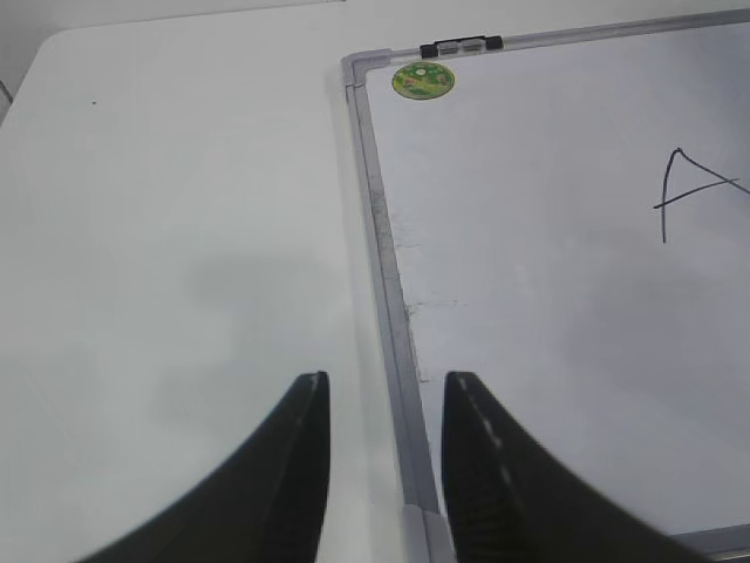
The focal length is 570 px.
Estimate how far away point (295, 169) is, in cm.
45.3
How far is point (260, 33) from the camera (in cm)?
58.0
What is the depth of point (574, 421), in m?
0.314
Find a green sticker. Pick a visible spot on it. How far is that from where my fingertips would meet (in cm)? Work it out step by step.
Where the fingertips would meet: at (388, 432), depth ≈ 12.0 cm
Green sticker: at (420, 81), depth ≈ 51.3 cm
Forward = object depth - fingertip depth = 51.3 - 12.0 = 39.3 cm
Right of the fingertips ≈ 3.7 cm
Down from the fingertips ≈ -19.5 cm
Distance = √(forward² + right² + down²) = √(39.3² + 3.7² + (-19.5)²) = 44.0 cm
